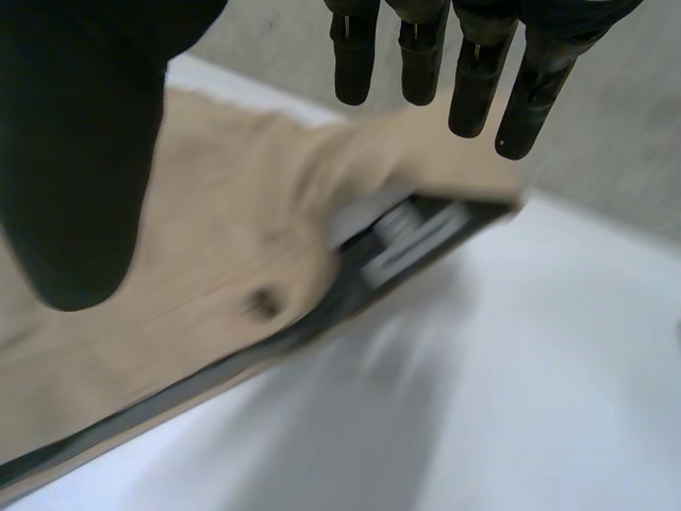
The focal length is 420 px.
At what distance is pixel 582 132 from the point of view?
0.583m

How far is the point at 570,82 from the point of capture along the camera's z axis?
0.565m

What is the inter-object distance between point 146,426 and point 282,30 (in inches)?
27.69

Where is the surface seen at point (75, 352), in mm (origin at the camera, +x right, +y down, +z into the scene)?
(-130, 50, 207)

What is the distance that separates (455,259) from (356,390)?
0.197m

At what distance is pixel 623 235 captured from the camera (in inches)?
23.29

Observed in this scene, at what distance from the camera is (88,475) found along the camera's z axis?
16.6 centimetres

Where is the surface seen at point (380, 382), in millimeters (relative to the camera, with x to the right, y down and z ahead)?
(25, 77, 246)

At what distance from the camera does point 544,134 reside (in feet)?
1.985

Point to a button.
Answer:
[259,306]

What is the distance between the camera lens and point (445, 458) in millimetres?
215

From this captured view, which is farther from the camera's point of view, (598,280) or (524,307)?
(598,280)

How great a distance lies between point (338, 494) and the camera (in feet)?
0.612

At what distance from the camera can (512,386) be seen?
271mm

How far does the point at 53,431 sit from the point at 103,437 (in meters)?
0.021

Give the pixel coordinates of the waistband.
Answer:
(404, 241)

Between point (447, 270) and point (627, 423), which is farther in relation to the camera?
point (447, 270)

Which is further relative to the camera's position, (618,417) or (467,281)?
(467,281)

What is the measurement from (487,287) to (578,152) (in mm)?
360
